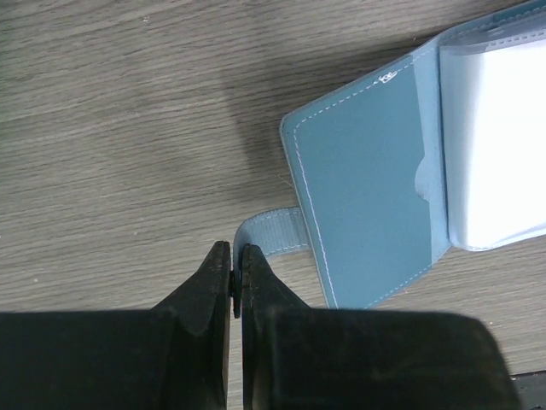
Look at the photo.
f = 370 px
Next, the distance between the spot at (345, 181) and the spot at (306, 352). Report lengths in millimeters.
111 mm
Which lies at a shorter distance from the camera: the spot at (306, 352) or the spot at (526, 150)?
The spot at (306, 352)
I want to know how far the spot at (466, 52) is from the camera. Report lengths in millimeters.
137 mm
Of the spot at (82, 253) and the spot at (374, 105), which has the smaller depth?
The spot at (374, 105)
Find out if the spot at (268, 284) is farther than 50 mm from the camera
Yes
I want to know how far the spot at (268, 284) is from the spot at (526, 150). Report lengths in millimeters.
125 mm
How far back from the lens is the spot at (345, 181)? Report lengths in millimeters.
139 mm
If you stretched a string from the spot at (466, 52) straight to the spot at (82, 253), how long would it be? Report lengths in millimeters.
189 mm
